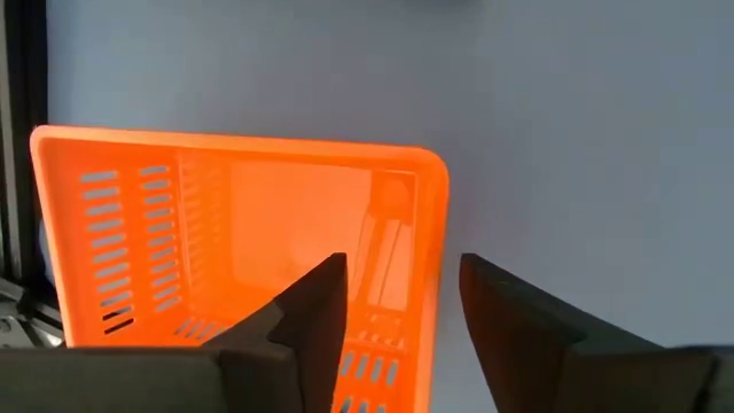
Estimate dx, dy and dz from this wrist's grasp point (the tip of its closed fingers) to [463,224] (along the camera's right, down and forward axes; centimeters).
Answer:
(2.7, -1.4, 3.7)

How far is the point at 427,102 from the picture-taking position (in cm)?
14.0

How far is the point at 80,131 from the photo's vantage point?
11.8cm

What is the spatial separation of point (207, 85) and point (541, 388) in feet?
0.55

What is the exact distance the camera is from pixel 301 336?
6.3 cm

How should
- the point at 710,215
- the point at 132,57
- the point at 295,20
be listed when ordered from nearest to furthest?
the point at 710,215 → the point at 295,20 → the point at 132,57

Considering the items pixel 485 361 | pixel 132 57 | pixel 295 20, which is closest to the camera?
pixel 485 361

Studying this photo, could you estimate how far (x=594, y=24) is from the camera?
0.394 ft

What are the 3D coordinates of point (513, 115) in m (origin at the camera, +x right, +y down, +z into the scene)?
(0.051, -0.034, 0.133)

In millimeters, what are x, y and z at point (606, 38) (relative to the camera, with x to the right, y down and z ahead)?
(77, -56, 120)

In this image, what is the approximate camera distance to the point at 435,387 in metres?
0.17

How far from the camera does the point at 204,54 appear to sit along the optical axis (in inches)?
6.38

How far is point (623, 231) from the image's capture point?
13.1cm

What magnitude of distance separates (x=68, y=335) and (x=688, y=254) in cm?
23.5

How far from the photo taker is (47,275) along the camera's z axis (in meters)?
0.21

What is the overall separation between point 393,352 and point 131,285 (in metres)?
0.12

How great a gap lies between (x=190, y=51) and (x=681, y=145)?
19.3 centimetres

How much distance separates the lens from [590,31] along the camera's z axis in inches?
4.76

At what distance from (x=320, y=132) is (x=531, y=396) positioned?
0.396ft

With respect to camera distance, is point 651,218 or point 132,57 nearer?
point 651,218

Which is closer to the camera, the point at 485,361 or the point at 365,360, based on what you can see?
the point at 485,361

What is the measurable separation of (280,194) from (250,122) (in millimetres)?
34

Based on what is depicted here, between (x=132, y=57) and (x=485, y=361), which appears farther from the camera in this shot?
(x=132, y=57)

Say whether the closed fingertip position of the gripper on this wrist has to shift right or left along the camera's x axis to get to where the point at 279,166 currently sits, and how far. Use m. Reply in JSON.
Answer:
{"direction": "left", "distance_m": 0.051}

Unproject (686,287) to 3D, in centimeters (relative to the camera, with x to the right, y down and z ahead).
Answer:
(11.1, 2.7, 12.9)

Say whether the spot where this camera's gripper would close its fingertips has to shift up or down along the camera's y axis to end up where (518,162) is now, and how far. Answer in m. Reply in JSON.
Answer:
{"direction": "up", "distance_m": 0.037}

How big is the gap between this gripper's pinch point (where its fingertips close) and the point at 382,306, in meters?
0.06
